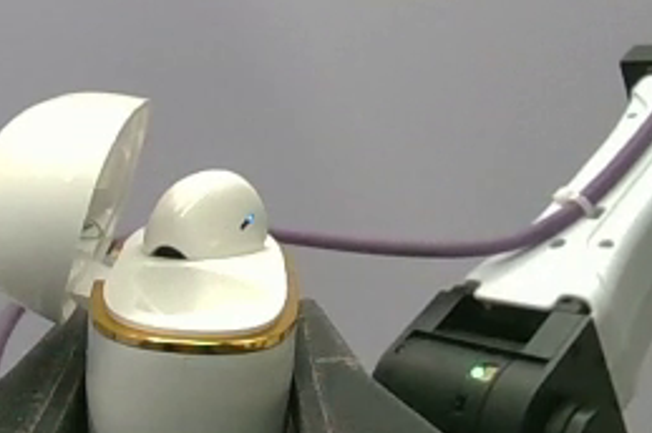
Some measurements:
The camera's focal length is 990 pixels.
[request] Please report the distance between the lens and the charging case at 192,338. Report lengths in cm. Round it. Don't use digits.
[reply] eleven centimetres
